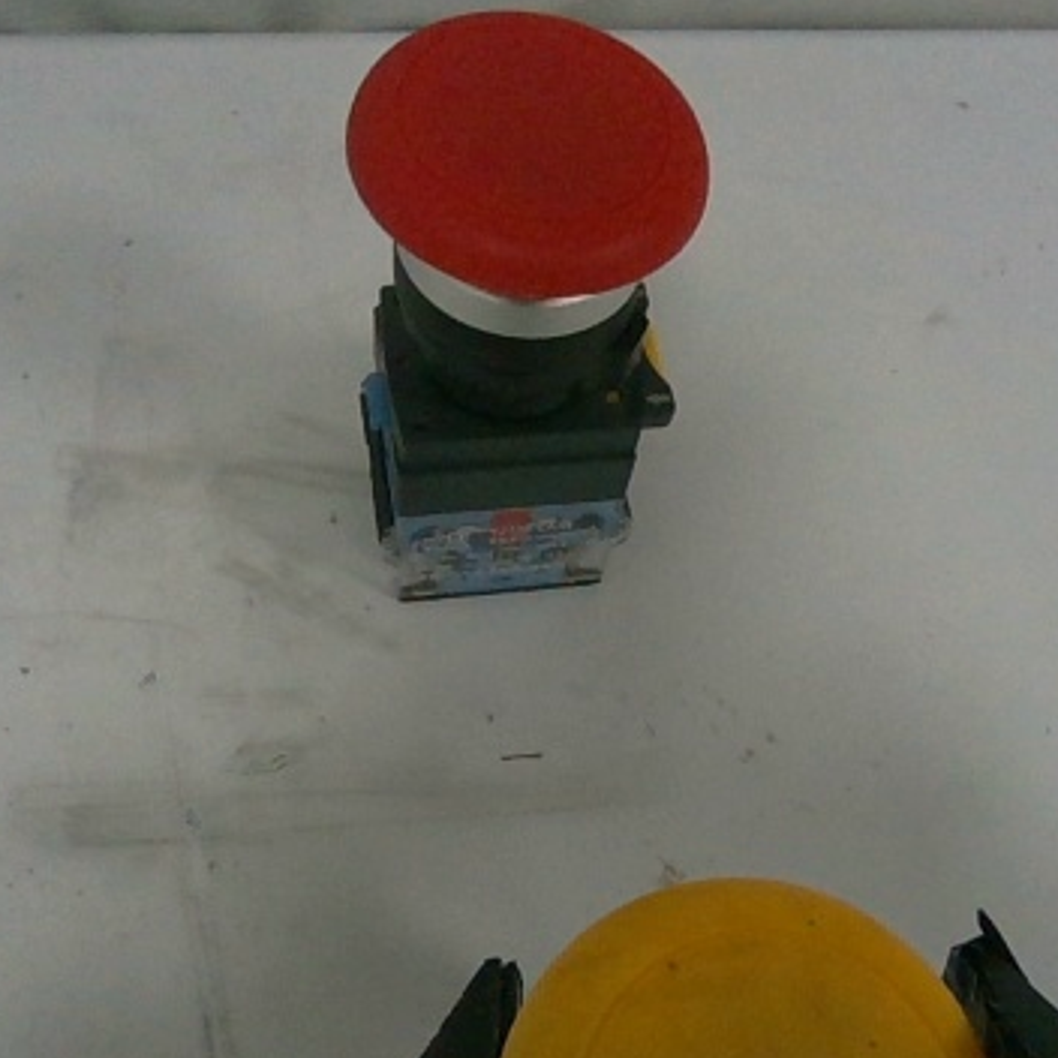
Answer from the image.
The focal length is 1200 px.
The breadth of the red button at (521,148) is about 3.8 centimetres.
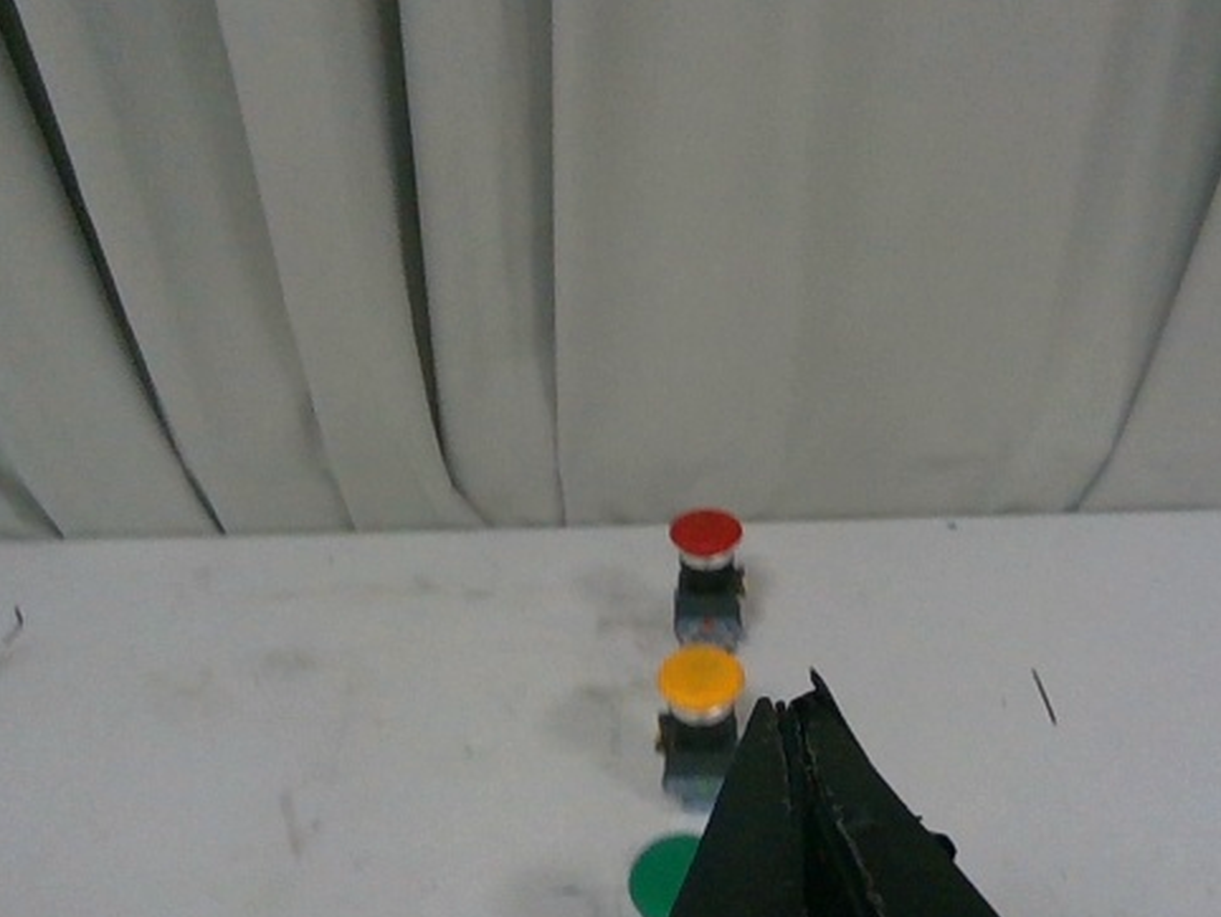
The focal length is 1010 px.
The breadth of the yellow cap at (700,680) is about 3.6 centimetres.
